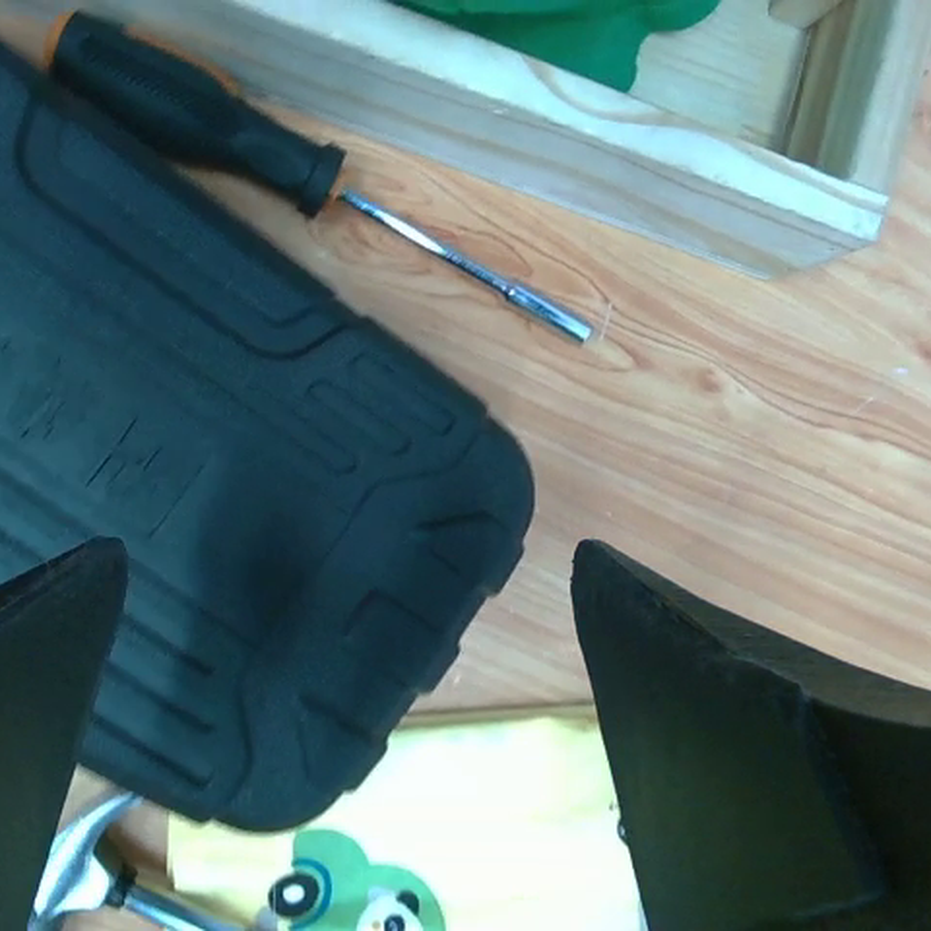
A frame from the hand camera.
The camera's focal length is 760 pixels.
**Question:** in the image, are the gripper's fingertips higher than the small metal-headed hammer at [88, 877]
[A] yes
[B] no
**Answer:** A

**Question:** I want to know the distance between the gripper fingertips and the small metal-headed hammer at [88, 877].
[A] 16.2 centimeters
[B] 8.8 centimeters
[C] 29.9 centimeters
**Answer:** A

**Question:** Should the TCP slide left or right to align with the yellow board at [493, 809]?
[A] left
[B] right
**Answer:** B

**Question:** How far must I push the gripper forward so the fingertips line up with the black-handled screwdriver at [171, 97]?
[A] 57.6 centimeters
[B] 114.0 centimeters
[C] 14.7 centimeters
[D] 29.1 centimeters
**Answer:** C

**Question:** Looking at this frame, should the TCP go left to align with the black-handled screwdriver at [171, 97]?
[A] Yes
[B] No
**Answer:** A

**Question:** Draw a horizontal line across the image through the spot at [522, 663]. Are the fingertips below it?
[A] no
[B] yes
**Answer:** A

